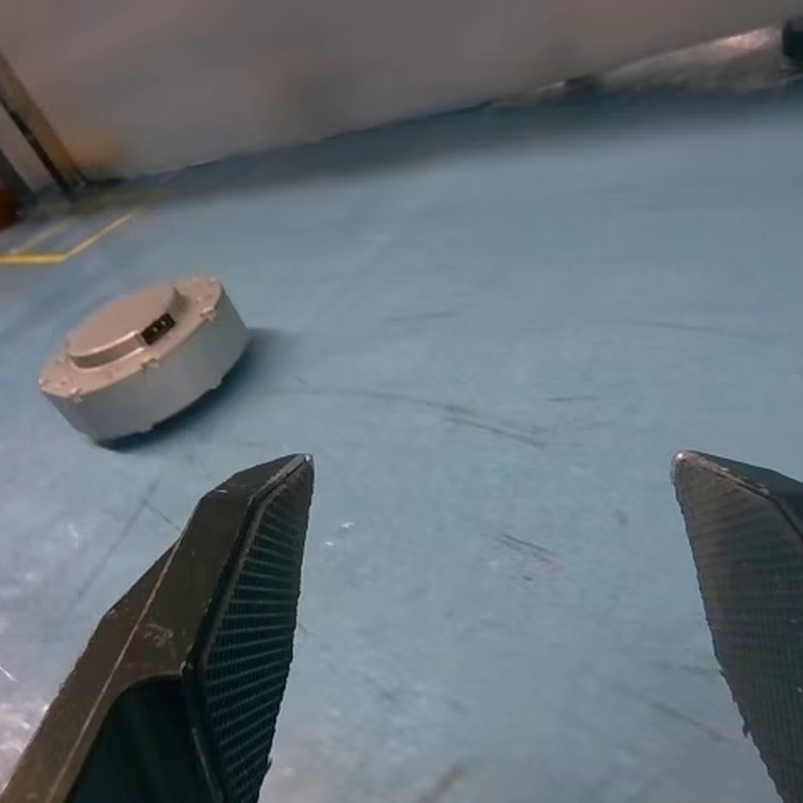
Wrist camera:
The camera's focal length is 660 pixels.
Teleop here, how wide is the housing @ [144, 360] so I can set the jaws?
I'd estimate 9 cm.
